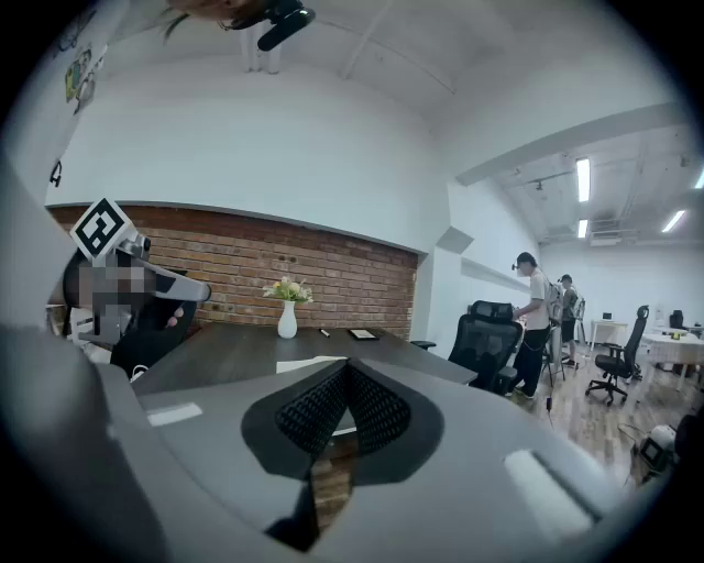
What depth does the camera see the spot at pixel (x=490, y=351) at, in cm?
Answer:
~96.5cm.
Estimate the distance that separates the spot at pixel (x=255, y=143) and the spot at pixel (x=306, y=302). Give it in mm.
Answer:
~1117mm.
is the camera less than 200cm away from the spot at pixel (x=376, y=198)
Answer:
Yes.
